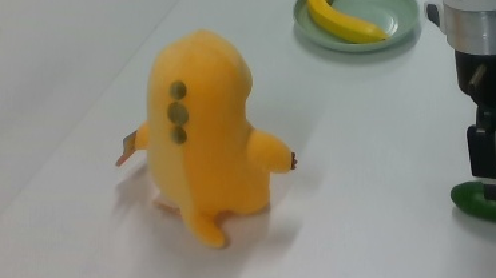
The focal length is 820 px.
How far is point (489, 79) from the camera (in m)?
0.80
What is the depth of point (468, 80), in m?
0.82
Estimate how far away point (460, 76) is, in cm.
83.1
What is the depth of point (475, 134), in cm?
80.4
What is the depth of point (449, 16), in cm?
79.7
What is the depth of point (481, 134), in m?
0.80
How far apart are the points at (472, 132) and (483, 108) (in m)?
0.03
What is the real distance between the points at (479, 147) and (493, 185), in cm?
6.3
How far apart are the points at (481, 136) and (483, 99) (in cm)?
3.9
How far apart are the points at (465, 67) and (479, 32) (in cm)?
5.1
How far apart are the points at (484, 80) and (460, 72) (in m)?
0.03
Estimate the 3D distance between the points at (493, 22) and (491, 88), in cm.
7.6
